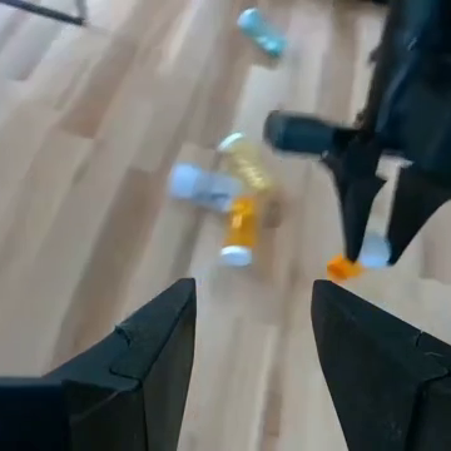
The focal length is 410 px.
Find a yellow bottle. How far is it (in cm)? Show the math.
Pixel: (242, 227)
Edge pixels: (234, 266), (249, 195)
Size in the image = √((249 − 234)² + (266 − 195)²) = 73 px
Real size ≈ 7.1 cm
Depth = focal length × real size ÷ size in the image = 410 × 7.1 ÷ 73 = 39.9 cm
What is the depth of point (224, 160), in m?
0.43
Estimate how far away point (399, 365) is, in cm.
6.4
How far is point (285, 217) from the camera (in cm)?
40.7
